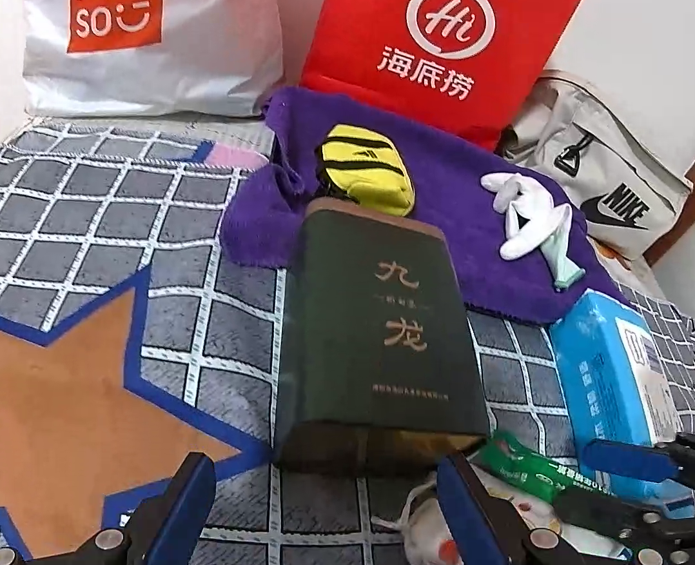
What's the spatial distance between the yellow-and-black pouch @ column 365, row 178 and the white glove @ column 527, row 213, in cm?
About 17.0 cm apart.
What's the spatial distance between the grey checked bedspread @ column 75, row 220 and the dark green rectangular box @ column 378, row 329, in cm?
About 20.5 cm apart.
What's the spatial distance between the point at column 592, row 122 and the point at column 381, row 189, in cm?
About 32.8 cm apart.
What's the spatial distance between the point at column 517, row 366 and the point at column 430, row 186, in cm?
About 19.0 cm apart.
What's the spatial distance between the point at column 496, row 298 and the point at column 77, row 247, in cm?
About 27.1 cm apart.
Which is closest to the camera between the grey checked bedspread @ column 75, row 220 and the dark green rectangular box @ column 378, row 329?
The closer one is the dark green rectangular box.
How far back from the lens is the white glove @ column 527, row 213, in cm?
The camera is 34.5 cm from the white glove @ column 527, row 213.
